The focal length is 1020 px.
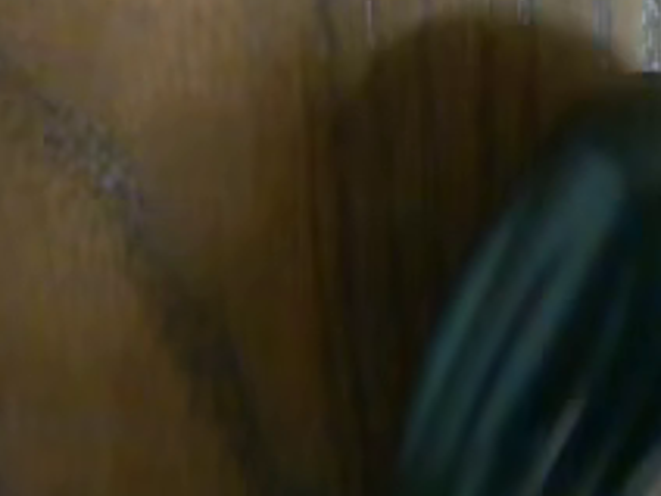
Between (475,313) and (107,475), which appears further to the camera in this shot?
(107,475)

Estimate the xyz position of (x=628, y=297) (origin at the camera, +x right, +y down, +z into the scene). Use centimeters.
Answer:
(2.1, 0.4, 6.9)

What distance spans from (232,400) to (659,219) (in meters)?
0.044

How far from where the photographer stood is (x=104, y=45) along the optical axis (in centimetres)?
8.3

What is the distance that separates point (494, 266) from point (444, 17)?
20mm

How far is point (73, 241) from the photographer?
0.294 feet

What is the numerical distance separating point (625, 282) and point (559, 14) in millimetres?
23

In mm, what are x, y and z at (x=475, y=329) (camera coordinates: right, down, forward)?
(11, 6, 75)

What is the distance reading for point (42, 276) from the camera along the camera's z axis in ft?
0.299

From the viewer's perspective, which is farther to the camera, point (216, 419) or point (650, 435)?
point (216, 419)

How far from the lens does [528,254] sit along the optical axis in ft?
0.236

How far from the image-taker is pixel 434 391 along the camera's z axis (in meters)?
0.079

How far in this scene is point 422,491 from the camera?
8.1 cm

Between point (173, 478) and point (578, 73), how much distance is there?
5.2 cm

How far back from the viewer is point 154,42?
8.3 cm

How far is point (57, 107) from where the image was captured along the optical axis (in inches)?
3.36

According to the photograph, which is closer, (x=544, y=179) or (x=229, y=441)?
(x=544, y=179)

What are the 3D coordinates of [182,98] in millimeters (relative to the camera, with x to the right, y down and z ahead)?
(-11, -12, 84)

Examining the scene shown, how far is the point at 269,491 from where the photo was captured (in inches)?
3.85

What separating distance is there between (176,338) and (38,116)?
22 millimetres

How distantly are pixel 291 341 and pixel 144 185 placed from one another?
18 millimetres
